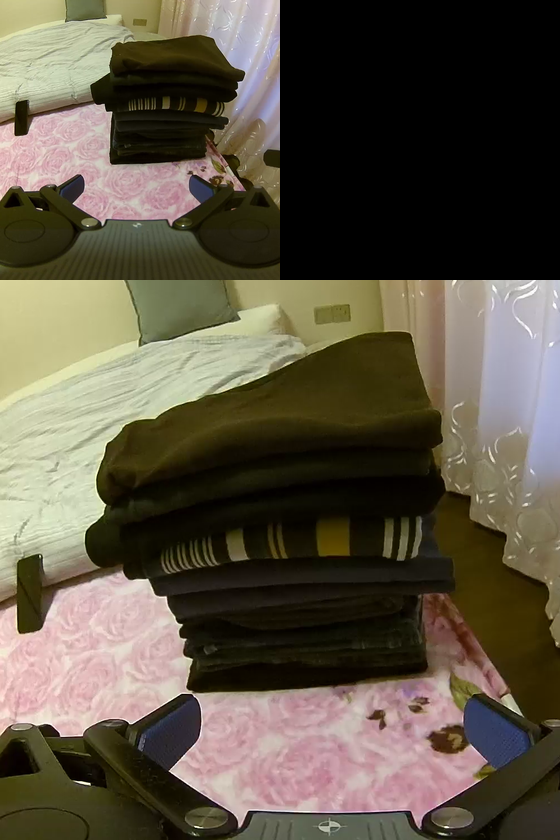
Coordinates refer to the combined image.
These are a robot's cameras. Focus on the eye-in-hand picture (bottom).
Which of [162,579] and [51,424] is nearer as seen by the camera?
[162,579]

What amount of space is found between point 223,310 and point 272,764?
1531mm

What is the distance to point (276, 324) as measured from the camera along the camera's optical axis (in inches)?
57.75

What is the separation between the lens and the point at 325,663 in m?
0.590

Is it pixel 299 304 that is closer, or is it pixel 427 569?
pixel 427 569

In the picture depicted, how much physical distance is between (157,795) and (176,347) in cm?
155.1

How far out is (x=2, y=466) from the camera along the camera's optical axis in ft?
3.774

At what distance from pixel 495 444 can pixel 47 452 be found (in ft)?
4.653

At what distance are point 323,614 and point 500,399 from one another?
0.980m

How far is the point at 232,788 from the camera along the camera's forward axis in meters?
0.521

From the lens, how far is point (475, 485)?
1338 mm

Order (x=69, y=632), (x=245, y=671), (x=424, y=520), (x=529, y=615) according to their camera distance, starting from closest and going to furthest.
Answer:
(x=424, y=520) < (x=245, y=671) < (x=69, y=632) < (x=529, y=615)

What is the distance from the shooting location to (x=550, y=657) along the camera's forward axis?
3.390ft

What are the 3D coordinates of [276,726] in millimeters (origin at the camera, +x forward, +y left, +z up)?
(578, 9, -241)

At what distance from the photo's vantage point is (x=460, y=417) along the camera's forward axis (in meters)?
1.322

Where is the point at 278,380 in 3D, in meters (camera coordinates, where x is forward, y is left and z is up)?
(0.498, 0.005, 0.228)

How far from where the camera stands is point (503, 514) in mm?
1292
